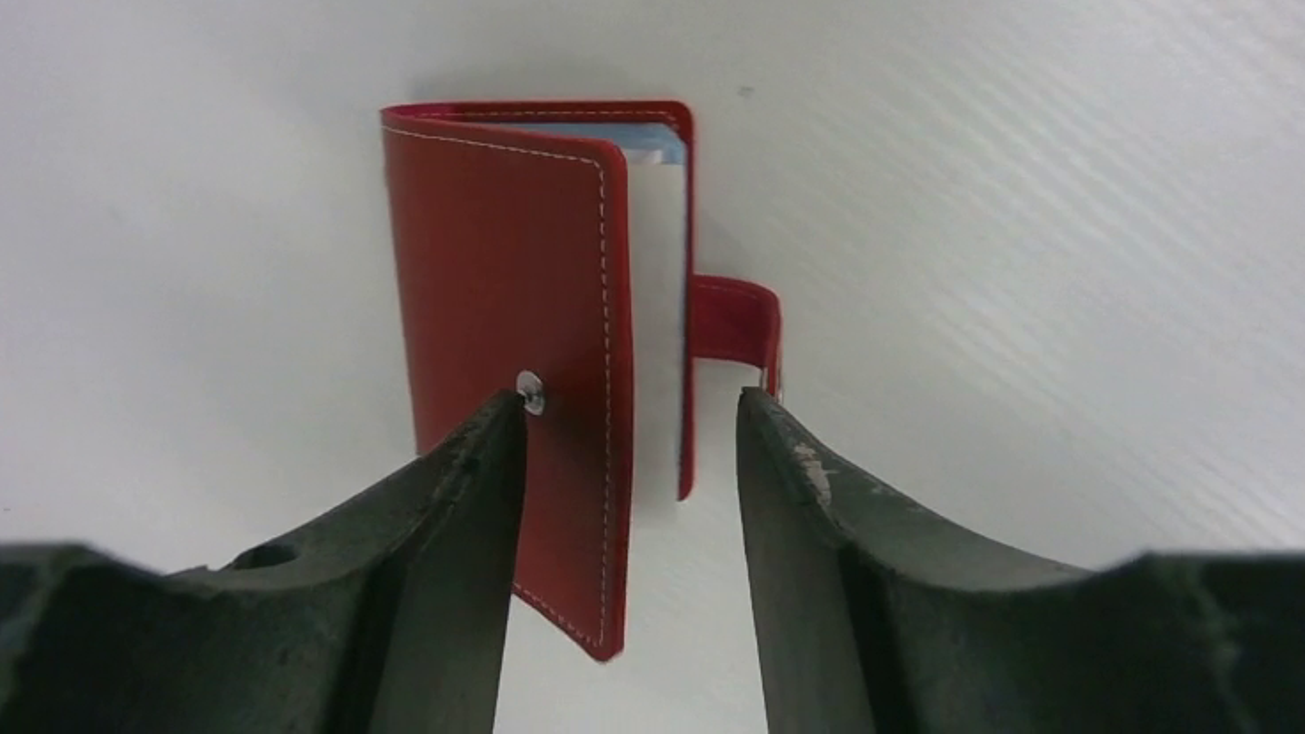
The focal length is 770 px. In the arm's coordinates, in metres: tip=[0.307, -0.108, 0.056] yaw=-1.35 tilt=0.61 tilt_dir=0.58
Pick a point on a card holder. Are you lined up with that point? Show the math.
Card holder: at (541, 188)
Spot straight below the gripper: (630, 406)
Error right in the image ≈ -0.015 m
Error up in the image ≈ 0.042 m
Image right, in the arm's axes = (cos(yaw), sin(yaw)) = (cos(-1.35), sin(-1.35)) = (0.219, -0.976)
Image up, in the arm's axes = (-sin(yaw), cos(yaw)) = (0.976, 0.219)
Move = error right × image right + error up × image up = -0.015 × (0.219, -0.976) + 0.042 × (0.976, 0.219) = (0.038, 0.024) m
Target = tip + move = (0.307, -0.108) + (0.038, 0.024) = (0.345, -0.084) m
Distance to move = √(0.038² + 0.024²) = 0.045 m
Lined up (within 0.02 m)? 0.045 ≥ 0.02, so no
